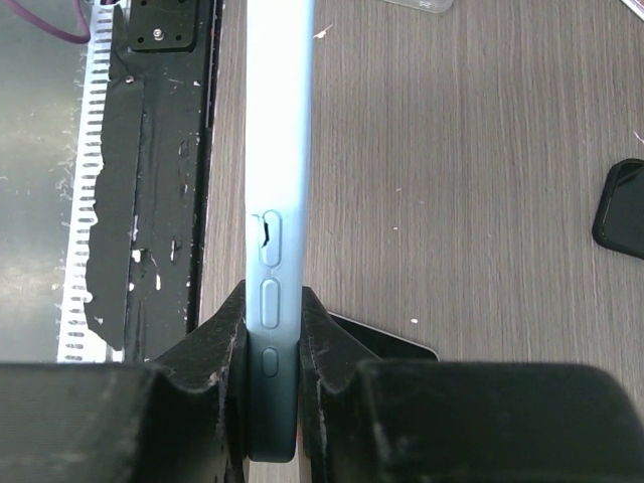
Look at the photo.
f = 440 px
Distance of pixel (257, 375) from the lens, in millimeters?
96 millimeters.

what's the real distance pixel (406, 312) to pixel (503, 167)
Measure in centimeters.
15.1 centimeters.

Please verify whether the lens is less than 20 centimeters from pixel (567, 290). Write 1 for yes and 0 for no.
0

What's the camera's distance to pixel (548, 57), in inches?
15.7 inches.

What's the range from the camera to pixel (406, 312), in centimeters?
37.9 centimeters.

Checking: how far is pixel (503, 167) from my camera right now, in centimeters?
38.9 centimeters.

